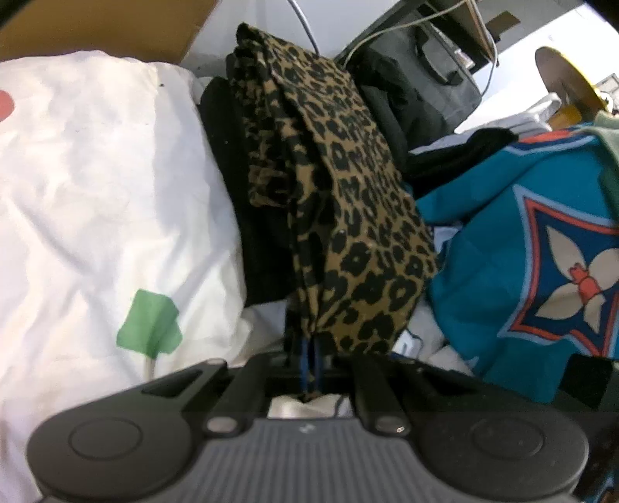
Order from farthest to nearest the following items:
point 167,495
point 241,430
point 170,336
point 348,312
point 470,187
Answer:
point 470,187 → point 348,312 → point 170,336 → point 241,430 → point 167,495

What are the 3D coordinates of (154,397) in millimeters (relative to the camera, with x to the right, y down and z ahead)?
(-39, 33, 60)

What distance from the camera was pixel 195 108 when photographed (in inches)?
8.58

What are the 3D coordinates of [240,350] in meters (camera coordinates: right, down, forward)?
(-0.040, 0.048, 0.162)

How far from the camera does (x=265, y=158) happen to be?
197 mm

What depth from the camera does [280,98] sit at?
185 millimetres

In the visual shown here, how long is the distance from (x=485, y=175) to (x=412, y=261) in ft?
0.461

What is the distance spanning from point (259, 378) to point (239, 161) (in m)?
0.178

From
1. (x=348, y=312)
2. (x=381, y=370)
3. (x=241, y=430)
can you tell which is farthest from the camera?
(x=348, y=312)

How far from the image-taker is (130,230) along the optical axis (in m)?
0.150

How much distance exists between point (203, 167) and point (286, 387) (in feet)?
0.588

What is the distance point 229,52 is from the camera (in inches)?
10.00

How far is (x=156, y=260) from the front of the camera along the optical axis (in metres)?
0.154

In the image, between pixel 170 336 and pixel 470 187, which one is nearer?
pixel 170 336

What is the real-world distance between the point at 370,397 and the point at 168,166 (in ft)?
0.647

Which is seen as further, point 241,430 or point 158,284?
point 158,284

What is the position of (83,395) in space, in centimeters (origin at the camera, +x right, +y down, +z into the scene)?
(-11.1, 6.2, 9.8)

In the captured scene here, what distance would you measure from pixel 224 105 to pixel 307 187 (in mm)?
129

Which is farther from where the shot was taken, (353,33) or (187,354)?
(353,33)

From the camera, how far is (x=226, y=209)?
0.648 ft

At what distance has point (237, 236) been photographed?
7.61 inches

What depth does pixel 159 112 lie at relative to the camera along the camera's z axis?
0.189 m

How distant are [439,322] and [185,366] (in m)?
0.297
